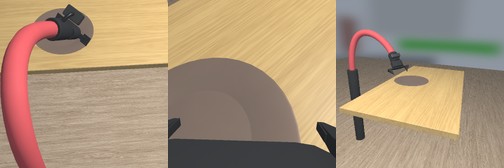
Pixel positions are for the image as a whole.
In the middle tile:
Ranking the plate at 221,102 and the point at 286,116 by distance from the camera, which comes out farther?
The plate at 221,102
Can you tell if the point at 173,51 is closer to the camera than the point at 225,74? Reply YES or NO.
NO
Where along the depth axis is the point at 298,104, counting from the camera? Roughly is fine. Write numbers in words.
One hundred ninety-two millimetres
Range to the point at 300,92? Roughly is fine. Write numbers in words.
Two hundred one millimetres
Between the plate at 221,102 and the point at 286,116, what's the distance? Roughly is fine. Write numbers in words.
Ninety-three millimetres
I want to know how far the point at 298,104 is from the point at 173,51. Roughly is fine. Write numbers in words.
Two hundred sixty-three millimetres
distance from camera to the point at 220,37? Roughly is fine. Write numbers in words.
Two hundred ninety-eight millimetres
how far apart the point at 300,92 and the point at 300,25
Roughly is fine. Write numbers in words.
One hundred forty-five millimetres
